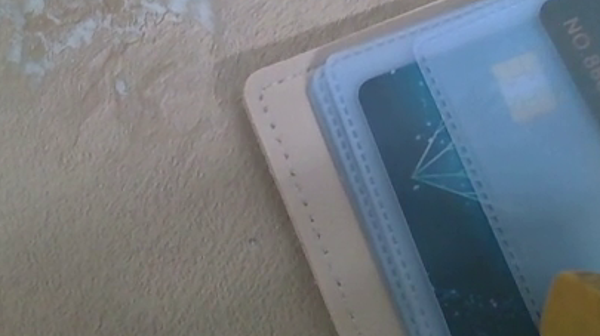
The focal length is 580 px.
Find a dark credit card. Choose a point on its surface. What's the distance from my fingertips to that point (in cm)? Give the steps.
Where the fingertips would meet: at (250, 303), depth ≈ 9.4 cm
Dark credit card: at (494, 332), depth ≈ 9.4 cm
Forward = object depth − fingertip depth = 9.4 − 9.4 = 0.0 cm
Right of the fingertips ≈ 4.0 cm
Down from the fingertips ≈ 0.5 cm
Distance = √(forward² + right² + down²) = √(0.0² + 4.0² + 0.5²) = 4.0 cm
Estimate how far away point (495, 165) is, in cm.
9.8
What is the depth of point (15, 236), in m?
0.110
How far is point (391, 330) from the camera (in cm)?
9.9
